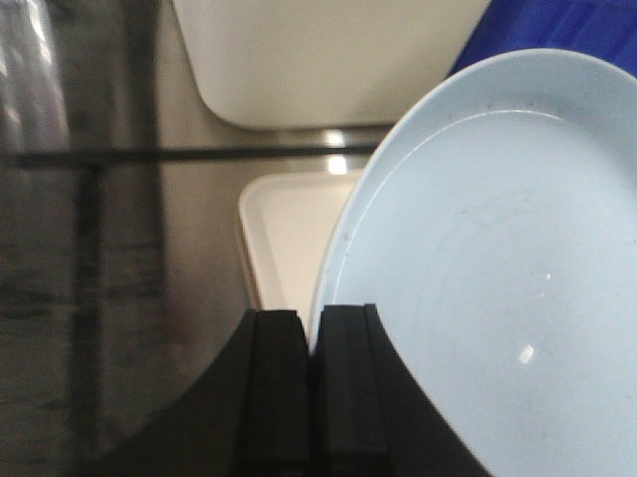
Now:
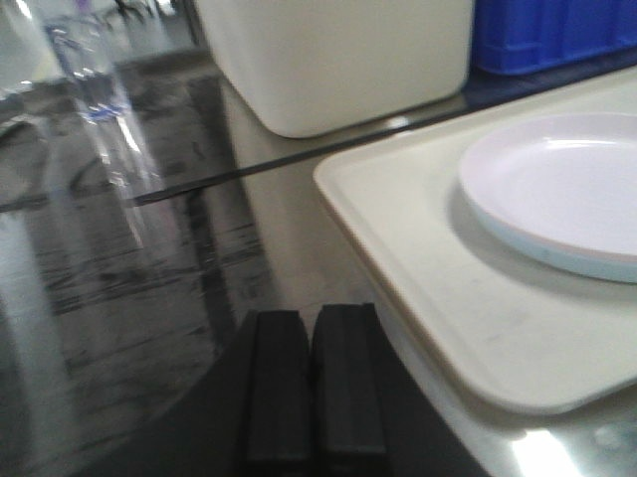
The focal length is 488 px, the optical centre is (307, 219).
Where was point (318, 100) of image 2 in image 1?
[269, 97]
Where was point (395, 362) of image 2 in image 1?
on the gripper
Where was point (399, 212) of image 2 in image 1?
[317, 280]
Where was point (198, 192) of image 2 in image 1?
[99, 172]
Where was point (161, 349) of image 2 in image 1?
[4, 419]
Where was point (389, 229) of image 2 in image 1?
[301, 303]
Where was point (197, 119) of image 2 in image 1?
[122, 45]
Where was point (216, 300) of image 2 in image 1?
[85, 357]
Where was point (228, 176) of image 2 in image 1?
[140, 157]
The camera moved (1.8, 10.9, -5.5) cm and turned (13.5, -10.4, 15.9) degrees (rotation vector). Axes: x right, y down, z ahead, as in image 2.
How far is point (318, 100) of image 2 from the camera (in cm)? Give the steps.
Match in image 1: (269, 97)
Lens distortion: small
Without the rotation = (269, 97) rotated by (-13.5, 10.4, -15.9) degrees = (342, 216)
Shift in y = 216 − 100 = 116 px
Pixels from centre = 216 − 219 = -3 px
Depth = (focal length × move down − pixels from centre × move ahead) ÷ shift = (488 × 10.9 − (-3) × (-5.5)) ÷ 116 = (5319.2 − 16.5) ÷ 116 = 5302.7 ÷ 116 = 45.7 cm
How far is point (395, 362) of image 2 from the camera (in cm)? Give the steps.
Match in image 1: it moves with the camera, so can't triangulate
Depth by eye ≈ 9.2 cm
